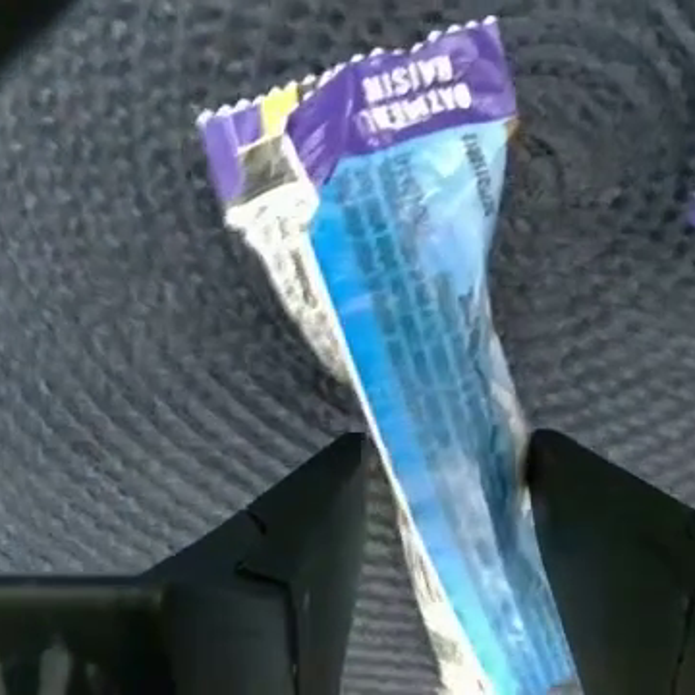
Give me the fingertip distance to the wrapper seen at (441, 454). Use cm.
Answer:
0.7 centimeters
